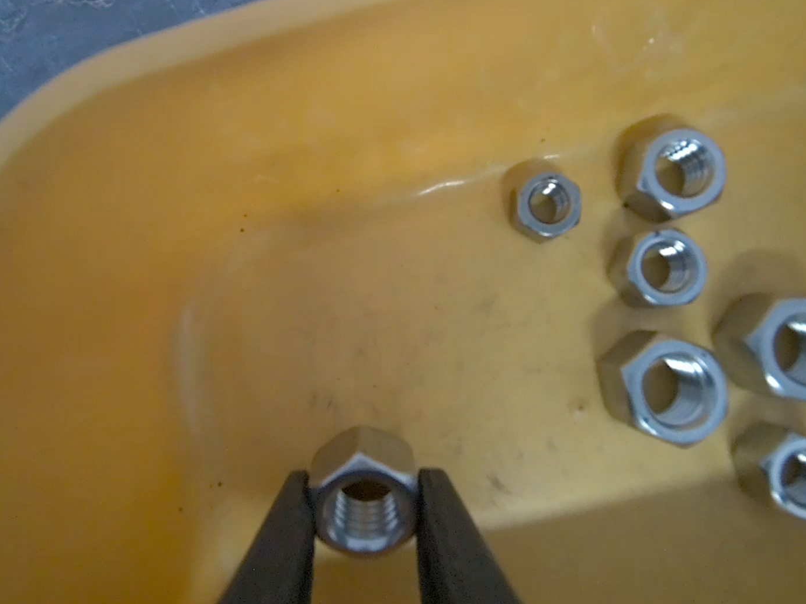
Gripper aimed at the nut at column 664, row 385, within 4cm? no
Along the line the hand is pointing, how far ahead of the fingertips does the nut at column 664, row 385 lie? 17mm.
